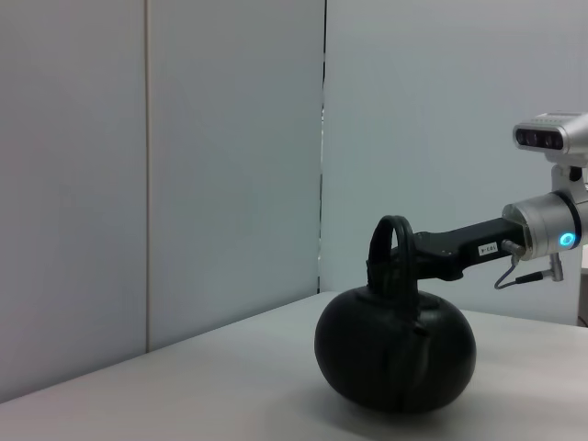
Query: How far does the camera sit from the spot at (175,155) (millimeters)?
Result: Looks like 656 mm.
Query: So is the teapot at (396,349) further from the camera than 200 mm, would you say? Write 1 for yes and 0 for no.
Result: 1
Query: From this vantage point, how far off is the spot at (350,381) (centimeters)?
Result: Approximately 43.8 cm.
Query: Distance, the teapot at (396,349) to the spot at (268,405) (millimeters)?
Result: Straight line: 138 mm.
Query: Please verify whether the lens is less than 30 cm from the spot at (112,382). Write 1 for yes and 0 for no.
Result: 0
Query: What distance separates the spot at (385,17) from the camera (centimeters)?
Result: About 90.1 cm from the camera.
